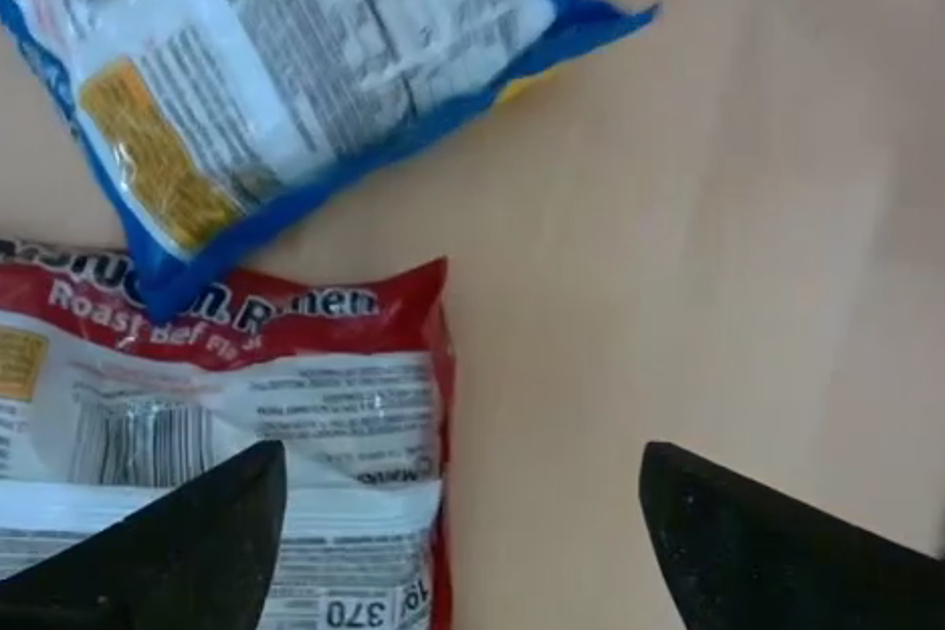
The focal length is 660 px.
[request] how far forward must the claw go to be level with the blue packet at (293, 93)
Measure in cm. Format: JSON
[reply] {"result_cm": 3.0}
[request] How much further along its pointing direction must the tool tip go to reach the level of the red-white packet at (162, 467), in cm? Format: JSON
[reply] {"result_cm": 3.4}
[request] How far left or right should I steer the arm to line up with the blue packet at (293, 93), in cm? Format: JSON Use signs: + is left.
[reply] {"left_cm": 2.9}
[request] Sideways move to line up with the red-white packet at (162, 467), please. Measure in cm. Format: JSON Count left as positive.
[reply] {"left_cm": 6.5}
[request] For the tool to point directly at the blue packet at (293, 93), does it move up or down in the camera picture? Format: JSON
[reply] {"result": "up"}
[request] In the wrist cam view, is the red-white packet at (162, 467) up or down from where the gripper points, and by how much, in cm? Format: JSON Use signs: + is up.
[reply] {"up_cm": -2.0}
